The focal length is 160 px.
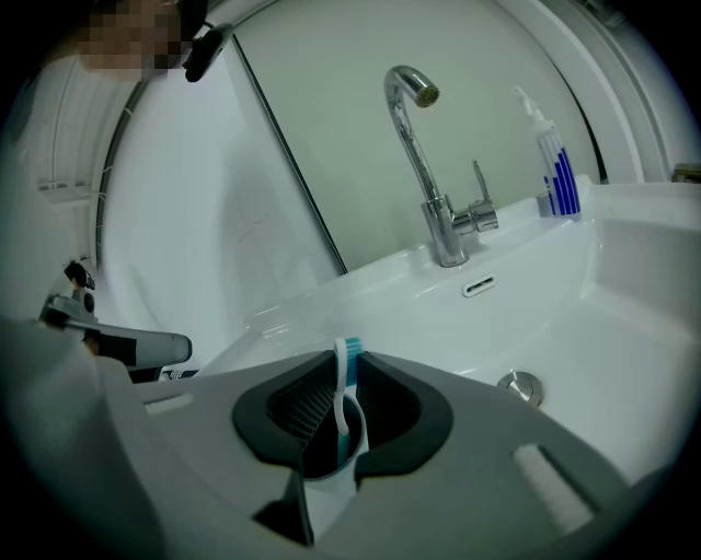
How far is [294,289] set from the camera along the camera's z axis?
380 millimetres

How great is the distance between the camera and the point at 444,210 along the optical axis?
0.703 feet

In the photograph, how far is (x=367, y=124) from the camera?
0.40 meters

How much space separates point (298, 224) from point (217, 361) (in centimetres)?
36.2

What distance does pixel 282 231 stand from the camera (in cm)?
34.8

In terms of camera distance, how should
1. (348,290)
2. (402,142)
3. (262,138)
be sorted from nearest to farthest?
(402,142)
(348,290)
(262,138)

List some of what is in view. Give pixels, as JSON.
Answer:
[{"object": "pump bottle", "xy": [553, 164]}]

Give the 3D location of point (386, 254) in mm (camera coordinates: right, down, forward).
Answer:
(105, -63, 480)

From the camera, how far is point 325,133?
41.8cm

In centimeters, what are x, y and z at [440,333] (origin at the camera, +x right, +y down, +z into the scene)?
(12.3, 7.9, 20.3)

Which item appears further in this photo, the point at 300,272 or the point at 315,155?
the point at 315,155

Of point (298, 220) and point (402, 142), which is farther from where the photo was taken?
point (298, 220)

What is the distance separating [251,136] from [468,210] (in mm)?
516

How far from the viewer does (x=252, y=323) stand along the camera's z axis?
39.3 cm

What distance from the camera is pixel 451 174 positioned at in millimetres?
398

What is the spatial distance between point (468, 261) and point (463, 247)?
2.3 centimetres

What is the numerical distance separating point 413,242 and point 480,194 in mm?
266

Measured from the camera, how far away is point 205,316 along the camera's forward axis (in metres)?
0.42
